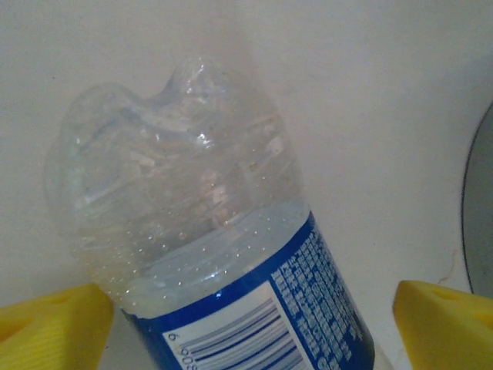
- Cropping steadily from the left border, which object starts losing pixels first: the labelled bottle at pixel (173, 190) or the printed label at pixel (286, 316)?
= the labelled bottle
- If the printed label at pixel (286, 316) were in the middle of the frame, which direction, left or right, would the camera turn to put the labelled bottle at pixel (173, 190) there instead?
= left
